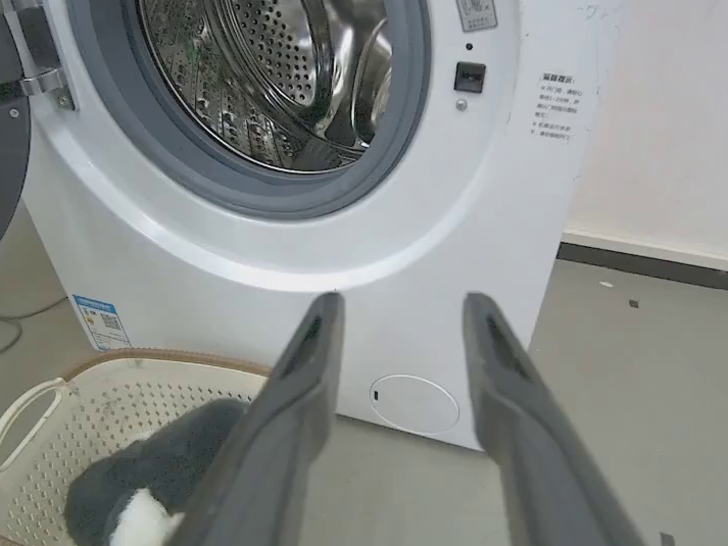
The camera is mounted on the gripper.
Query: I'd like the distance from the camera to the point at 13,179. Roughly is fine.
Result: 0.51 m
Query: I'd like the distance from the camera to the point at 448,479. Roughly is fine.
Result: 0.64 m
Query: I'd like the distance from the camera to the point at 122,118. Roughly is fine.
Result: 0.53 m
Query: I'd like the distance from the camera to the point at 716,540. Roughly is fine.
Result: 0.56 m
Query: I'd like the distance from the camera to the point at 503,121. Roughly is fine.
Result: 0.39 m
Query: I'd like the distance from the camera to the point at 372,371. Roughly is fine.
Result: 0.61 m
